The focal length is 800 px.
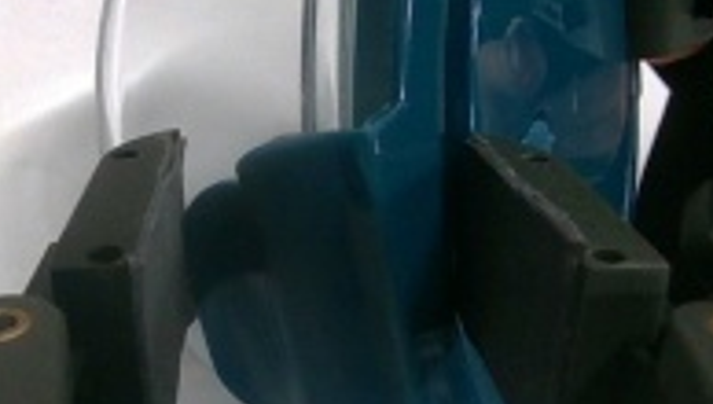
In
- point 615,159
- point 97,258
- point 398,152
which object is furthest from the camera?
point 615,159

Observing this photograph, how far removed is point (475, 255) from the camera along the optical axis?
108 mm

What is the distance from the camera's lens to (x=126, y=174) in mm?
99

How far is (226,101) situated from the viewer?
5.13 inches

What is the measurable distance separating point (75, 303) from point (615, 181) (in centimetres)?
15.4

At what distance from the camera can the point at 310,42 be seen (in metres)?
0.113

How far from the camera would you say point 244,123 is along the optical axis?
12.7 cm

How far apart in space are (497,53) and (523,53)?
14 mm

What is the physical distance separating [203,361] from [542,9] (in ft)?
0.335

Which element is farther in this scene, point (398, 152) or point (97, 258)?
point (398, 152)

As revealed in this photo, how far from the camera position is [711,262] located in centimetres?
41.7

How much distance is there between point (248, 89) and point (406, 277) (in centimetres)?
4.2

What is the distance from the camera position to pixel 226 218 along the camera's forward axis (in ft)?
0.367

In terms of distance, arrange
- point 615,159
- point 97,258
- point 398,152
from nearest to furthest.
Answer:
point 97,258 < point 398,152 < point 615,159

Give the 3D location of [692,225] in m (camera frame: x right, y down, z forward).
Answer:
(0.171, 0.013, 0.429)

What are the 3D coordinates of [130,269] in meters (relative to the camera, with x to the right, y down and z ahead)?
(-0.022, 0.007, 0.077)

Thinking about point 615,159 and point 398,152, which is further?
point 615,159

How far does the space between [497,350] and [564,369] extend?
0.017 meters

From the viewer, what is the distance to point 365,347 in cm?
10.6

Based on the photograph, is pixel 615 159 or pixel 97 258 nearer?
pixel 97 258

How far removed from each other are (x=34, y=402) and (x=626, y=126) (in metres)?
0.171

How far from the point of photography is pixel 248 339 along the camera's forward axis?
0.122 meters

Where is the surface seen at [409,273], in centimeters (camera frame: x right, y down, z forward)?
(0.7, 0.9, 10.5)
